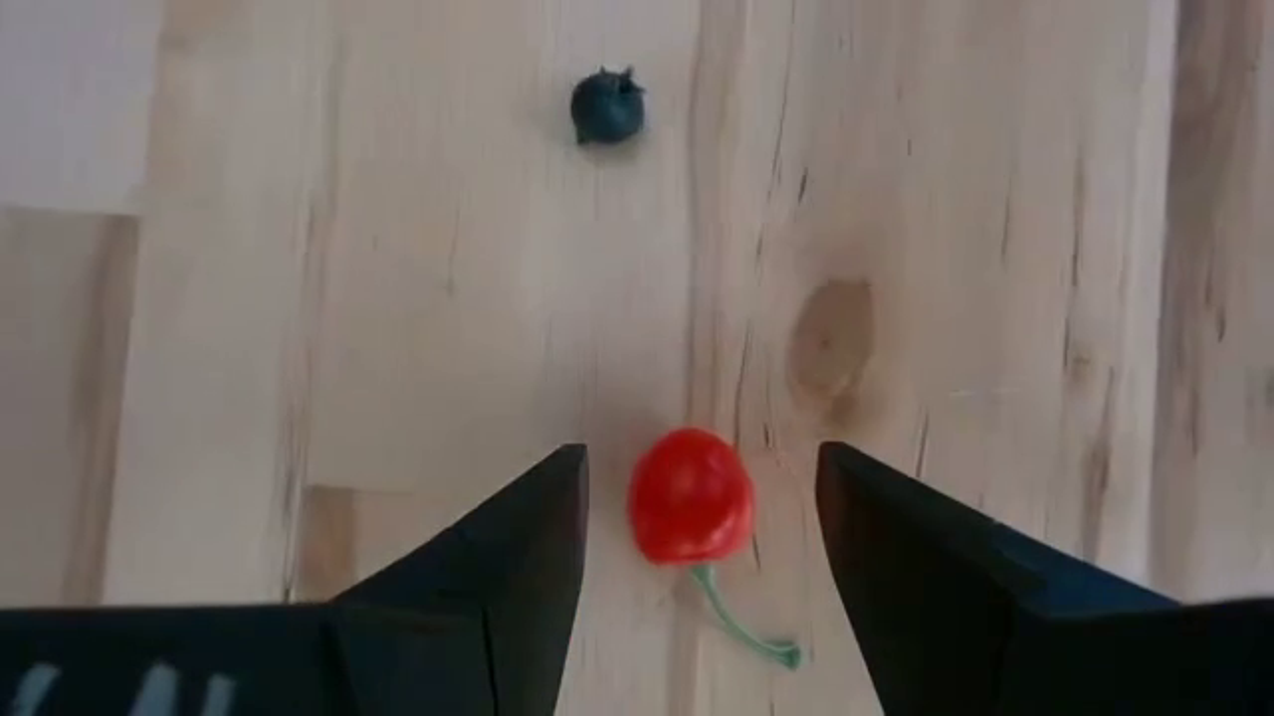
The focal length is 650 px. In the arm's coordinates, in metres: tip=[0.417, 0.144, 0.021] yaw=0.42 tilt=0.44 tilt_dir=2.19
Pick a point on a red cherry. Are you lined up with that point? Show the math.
Red cherry: pixel (689, 496)
Spot straight below the gripper: (713, 470)
Offset right in the image ≈ -0.004 m
Offset up in the image ≈ -0.005 m
Image right, in the arm's axes = (cos(yaw), sin(yaw)) = (cos(0.42), sin(0.42)) = (0.913, 0.408)
Image up, in the arm's axes = (-sin(yaw), cos(yaw)) = (-0.408, 0.913)
Move = offset right × image right + offset up × image up = -0.004 × (0.913, 0.408) + (-0.005) × (-0.408, 0.913) = (-0.002, -0.006) m
Target = tip + move = (0.417, 0.144) + (-0.002, -0.006) = (0.415, 0.138) m
Length of the move = √((-0.002)² + (-0.006)²) = 0.006 m
Lined up (within 0.02 m)? 0.006 < 0.02, so yes
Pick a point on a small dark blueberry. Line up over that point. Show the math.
Small dark blueberry: pixel (606, 106)
Spot straight below the gripper: (713, 470)
Offset right in the image ≈ -0.021 m
Offset up in the image ≈ 0.070 m
Image right, in the arm's axes = (cos(yaw), sin(yaw)) = (cos(0.42), sin(0.42)) = (0.913, 0.408)
Image up, in the arm's axes = (-sin(yaw), cos(yaw)) = (-0.408, 0.913)
Move = offset right × image right + offset up × image up = -0.021 × (0.913, 0.408) + 0.070 × (-0.408, 0.913) = (-0.048, 0.055) m
Target = tip + move = (0.417, 0.144) + (-0.048, 0.055) = (0.369, 0.199) m
Length of the move = √((-0.048)² + 0.055²) = 0.073 m
Lined up to begin with (within 0.02 m)? 0.073 ≥ 0.02, so no
